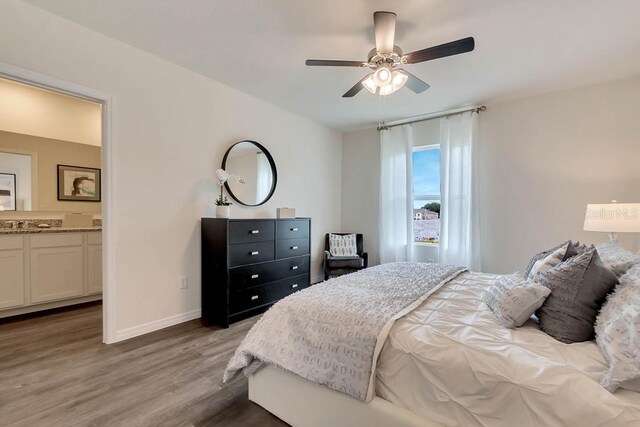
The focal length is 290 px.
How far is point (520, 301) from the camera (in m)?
1.322
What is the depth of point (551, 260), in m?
1.556
